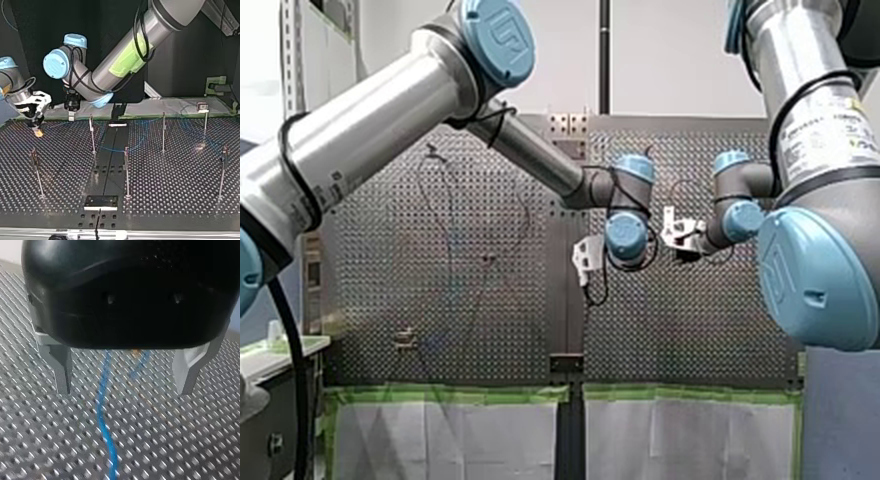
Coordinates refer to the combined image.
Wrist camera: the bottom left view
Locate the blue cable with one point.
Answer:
[101,417]

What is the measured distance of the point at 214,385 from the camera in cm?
51.2

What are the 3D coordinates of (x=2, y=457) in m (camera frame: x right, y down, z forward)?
(-0.115, 0.095, 0.289)

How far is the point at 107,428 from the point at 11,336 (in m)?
0.215

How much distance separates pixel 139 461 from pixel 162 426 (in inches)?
2.88

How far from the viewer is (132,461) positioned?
1.092ft

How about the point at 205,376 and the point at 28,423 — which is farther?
the point at 205,376

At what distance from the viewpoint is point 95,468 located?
313 mm

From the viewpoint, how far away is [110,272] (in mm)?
76

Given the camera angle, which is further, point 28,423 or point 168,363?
point 168,363

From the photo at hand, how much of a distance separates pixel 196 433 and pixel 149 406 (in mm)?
69

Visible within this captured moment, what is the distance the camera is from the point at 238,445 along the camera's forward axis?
1.335 ft

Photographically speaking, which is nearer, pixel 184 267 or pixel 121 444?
pixel 184 267

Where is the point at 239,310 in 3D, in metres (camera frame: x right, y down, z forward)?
(0.374, -0.155, 0.989)

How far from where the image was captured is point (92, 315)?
0.086m

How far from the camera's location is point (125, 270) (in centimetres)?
7.6

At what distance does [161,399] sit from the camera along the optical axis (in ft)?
1.436

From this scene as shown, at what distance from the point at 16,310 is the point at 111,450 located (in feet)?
1.046
